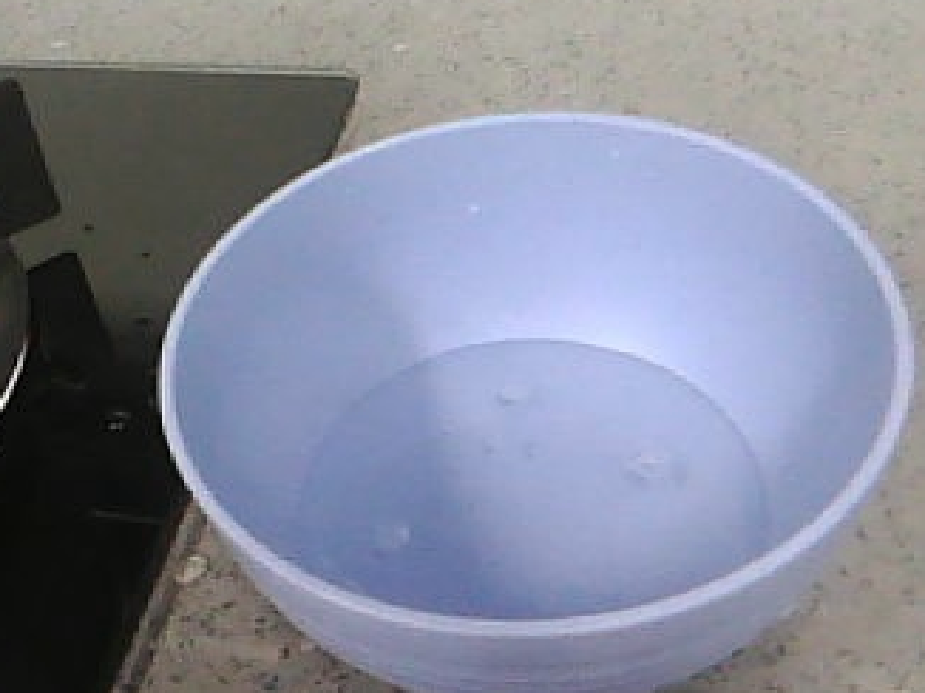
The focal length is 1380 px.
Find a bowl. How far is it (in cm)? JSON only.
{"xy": [534, 399], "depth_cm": 34.7}
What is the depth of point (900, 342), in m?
0.260
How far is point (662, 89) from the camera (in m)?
0.447
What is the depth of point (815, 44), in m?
0.449
